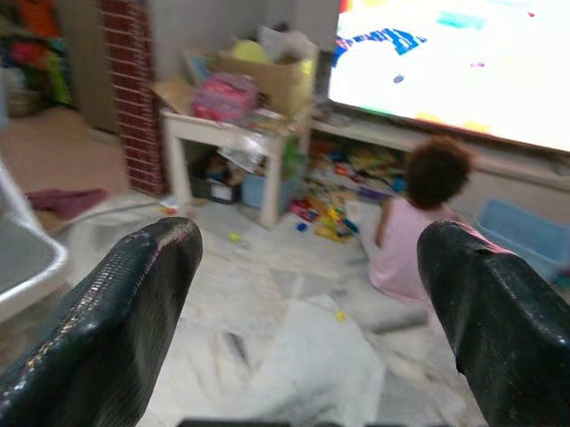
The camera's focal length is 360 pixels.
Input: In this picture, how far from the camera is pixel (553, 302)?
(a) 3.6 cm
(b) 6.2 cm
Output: (b) 6.2 cm
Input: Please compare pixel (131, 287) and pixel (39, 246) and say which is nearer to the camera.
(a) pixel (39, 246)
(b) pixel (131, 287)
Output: (b) pixel (131, 287)
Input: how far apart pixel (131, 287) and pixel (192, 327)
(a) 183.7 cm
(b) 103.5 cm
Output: (b) 103.5 cm
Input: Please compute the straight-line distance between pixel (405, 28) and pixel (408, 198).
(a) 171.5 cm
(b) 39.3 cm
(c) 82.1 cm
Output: (c) 82.1 cm
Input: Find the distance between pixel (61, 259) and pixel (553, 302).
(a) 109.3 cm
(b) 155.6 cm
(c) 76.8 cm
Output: (c) 76.8 cm
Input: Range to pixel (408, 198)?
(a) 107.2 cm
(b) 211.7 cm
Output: (a) 107.2 cm
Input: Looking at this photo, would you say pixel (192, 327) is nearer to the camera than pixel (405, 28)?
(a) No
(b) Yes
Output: (b) Yes
